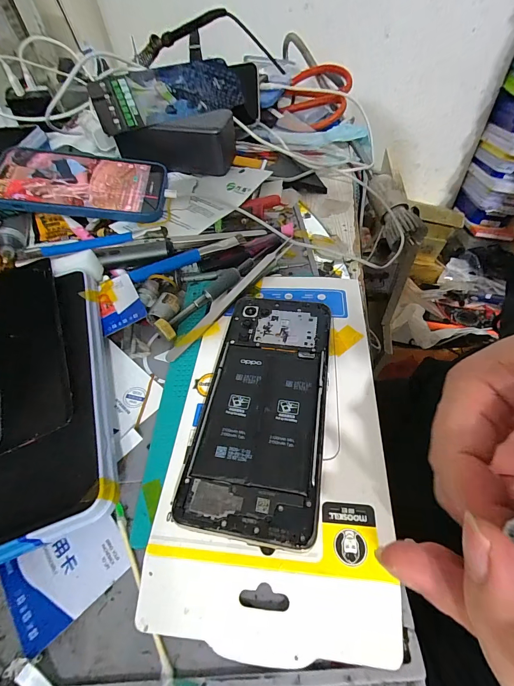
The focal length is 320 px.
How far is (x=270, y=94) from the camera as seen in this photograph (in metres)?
0.44

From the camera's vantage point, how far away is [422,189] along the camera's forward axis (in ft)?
3.12

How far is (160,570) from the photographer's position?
15.5 cm

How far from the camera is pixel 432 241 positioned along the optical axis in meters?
0.90

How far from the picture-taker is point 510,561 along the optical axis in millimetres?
87

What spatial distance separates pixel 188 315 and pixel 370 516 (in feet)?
0.59

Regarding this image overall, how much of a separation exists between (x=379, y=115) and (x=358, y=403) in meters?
0.94

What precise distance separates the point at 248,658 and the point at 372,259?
503 mm

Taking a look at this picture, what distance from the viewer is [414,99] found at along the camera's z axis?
0.81 metres

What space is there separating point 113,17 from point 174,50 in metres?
0.38

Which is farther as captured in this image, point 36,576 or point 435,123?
point 435,123

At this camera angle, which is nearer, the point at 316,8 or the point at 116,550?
the point at 116,550

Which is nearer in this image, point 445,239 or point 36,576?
point 36,576

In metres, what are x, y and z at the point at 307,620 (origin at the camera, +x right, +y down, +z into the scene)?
(0.022, 0.120, 0.139)

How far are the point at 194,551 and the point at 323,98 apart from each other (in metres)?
0.53

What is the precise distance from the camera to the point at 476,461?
124mm

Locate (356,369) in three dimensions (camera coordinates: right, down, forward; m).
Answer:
(0.066, 0.017, 0.213)

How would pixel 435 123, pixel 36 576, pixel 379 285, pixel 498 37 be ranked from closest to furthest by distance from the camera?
pixel 36 576, pixel 379 285, pixel 498 37, pixel 435 123

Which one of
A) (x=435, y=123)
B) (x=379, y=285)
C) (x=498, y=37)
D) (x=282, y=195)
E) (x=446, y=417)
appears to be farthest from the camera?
(x=435, y=123)

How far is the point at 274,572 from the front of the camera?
15.0 centimetres

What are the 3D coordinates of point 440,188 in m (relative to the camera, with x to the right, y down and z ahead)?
(0.541, -0.454, 0.947)

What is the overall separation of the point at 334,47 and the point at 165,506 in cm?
112.4

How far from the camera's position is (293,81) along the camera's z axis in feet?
1.57
